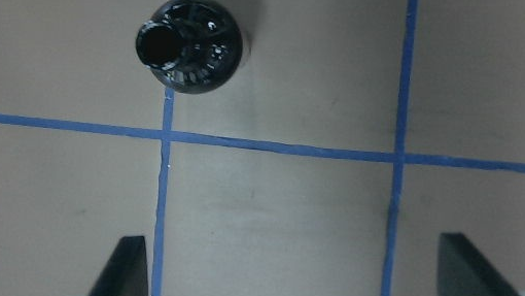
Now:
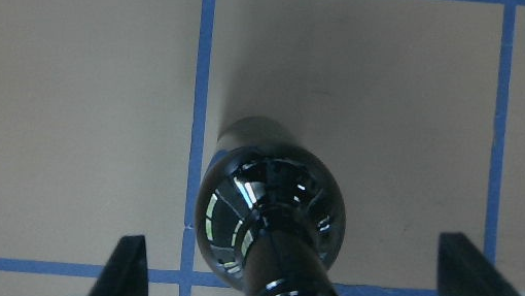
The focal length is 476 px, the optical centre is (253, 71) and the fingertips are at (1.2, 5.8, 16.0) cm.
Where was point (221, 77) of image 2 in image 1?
out of view
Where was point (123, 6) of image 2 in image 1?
out of view
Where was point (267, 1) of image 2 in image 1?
out of view
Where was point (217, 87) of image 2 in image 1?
out of view
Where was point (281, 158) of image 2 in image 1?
[205, 5]
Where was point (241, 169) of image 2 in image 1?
[172, 9]
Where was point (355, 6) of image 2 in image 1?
out of view
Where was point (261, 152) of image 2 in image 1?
out of view
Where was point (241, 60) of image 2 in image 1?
out of view
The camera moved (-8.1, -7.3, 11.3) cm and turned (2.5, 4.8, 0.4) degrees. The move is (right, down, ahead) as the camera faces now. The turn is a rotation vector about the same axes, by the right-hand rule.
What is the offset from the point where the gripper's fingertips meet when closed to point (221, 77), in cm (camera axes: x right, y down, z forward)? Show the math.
Same point in image 1: out of view, so can't triangulate
Depth ≈ 37.5 cm
Right of the camera = (x - centre x) * depth / focal length = (221 - 253) * 37.5 / 476 = -2.5 cm
Down from the camera = (y - centre y) * depth / focal length = (77 - 71) * 37.5 / 476 = 0.5 cm
From the fingertips = (right, down, depth) - fingertips = (-2.5, 0.5, 37.5) - (1.2, 5.8, 16.0) = (-3.7, -5.3, 21.5) cm
Between the fingers? no
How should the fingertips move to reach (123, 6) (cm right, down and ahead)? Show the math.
Same point in image 1: out of view, so can't triangulate
Depth ≈ 37.2 cm
Right of the camera = (x - centre x) * depth / focal length = (123 - 253) * 37.2 / 476 = -10.2 cm
Down from the camera = (y - centre y) * depth / focal length = (6 - 71) * 37.2 / 476 = -5.1 cm
From the fingertips = (right, down, depth) - fingertips = (-10.2, -5.1, 37.2) - (1.2, 5.8, 16.0) = (-11.4, -10.9, 21.2) cm
Between the fingers? no
